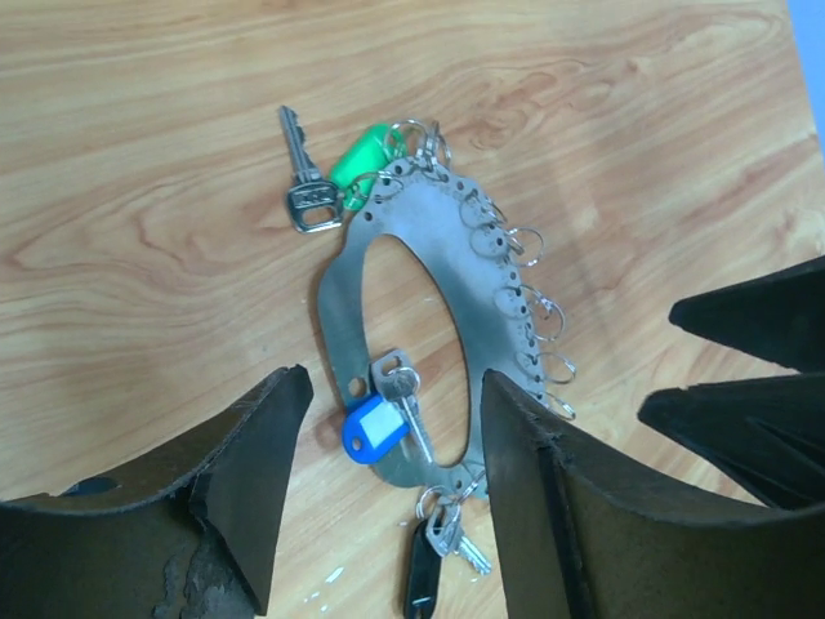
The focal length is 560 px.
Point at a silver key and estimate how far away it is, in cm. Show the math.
Location: (312, 194)
Edges: (280, 110), (323, 228)
Apparent size = √((323 - 280)² + (228 - 110)²) = 126 px
Physical size ≈ 5.2 cm
Depth = focal length × physical size / apparent size = 560 × 5.2 / 126 = 23.1 cm
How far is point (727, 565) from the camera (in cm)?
4.6
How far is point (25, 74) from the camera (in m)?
0.183
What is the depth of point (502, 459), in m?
0.121
